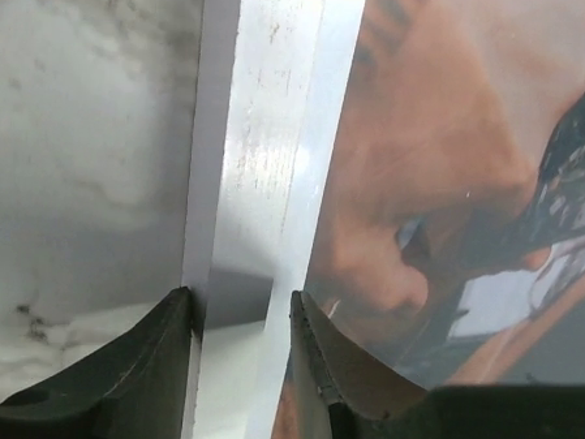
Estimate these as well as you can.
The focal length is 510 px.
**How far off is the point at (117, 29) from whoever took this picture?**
~11.2 centimeters

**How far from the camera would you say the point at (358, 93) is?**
~15.0 centimeters

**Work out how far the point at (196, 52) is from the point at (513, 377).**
~26.0 centimeters

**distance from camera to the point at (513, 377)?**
~29.2 centimeters

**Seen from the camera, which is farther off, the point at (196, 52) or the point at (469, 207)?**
The point at (469, 207)

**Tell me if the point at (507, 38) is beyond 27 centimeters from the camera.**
No

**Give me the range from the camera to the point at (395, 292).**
~20.1 centimeters

